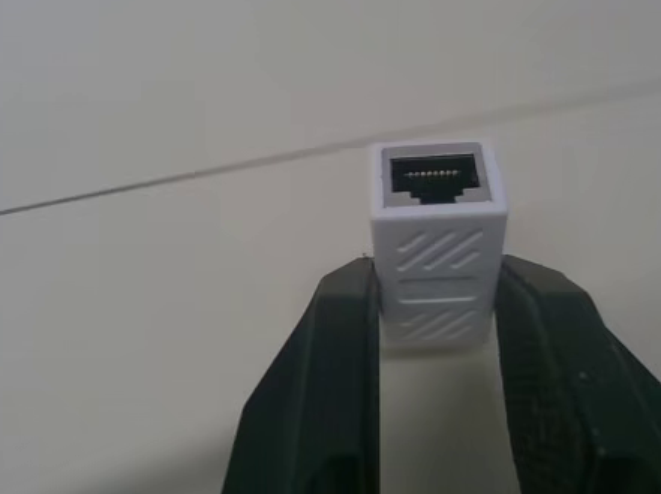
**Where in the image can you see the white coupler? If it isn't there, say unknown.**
(435, 253)

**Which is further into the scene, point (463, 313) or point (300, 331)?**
point (463, 313)

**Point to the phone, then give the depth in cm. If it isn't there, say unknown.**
unknown

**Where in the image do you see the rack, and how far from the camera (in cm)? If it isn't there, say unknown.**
unknown

